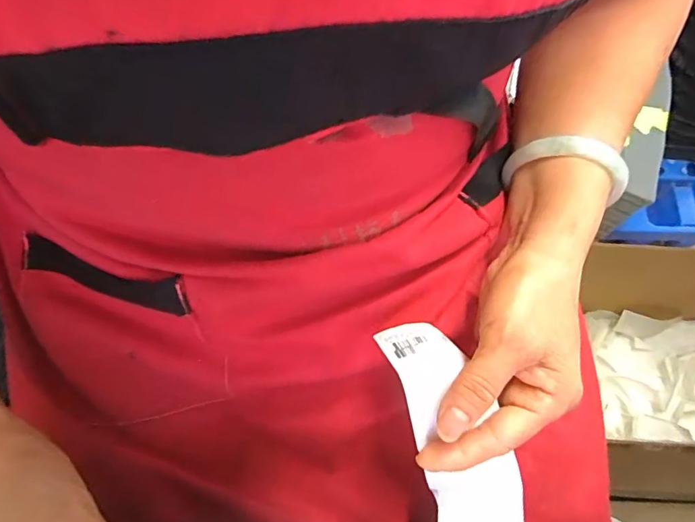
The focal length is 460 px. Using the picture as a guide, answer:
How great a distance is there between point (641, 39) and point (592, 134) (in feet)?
0.218

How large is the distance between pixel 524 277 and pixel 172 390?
239 millimetres

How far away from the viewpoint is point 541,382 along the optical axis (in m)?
0.243

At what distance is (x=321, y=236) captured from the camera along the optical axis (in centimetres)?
26.0

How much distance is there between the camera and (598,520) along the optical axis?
34.3 centimetres

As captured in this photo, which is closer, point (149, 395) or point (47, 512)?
point (47, 512)

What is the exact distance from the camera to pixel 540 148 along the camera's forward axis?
293 mm

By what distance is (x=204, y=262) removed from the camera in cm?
24.4

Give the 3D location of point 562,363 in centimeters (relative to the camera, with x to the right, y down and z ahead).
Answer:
(10.8, 5.3, 23.9)

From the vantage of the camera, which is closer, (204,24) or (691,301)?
(204,24)

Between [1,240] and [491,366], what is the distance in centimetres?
33.1

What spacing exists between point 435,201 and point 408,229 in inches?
1.25

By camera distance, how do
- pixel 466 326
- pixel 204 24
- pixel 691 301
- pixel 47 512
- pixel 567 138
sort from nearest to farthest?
pixel 204 24 → pixel 47 512 → pixel 567 138 → pixel 466 326 → pixel 691 301

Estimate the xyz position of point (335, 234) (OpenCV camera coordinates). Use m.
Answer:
(-0.008, -0.014, 0.263)

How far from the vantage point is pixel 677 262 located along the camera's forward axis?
1.040 m

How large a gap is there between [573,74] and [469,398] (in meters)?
0.214

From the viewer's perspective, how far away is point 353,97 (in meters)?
0.203

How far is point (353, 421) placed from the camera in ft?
1.111

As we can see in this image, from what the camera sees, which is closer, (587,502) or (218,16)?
(218,16)

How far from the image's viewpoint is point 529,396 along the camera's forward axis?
0.247m

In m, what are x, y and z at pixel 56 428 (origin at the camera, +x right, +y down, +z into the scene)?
(-0.199, 0.115, 0.291)

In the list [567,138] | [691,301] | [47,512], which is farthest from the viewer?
[691,301]

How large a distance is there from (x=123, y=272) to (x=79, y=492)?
0.127 meters
